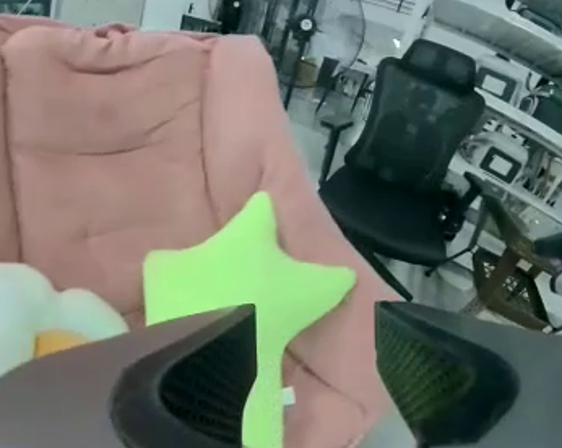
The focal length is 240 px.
Looking at this photo, what's the depth of the spot at x=250, y=5?
=> It's about 122.6 in away.
Depth to the spot at x=515, y=150, please.
=> 35.7 in or so.
Guess how far the spot at x=99, y=59 is from the lens.
=> That's 11.9 in.
How much larger is the depth of the spot at x=400, y=18 than that of the spot at x=132, y=124?
=> 158.8 in, approximately.
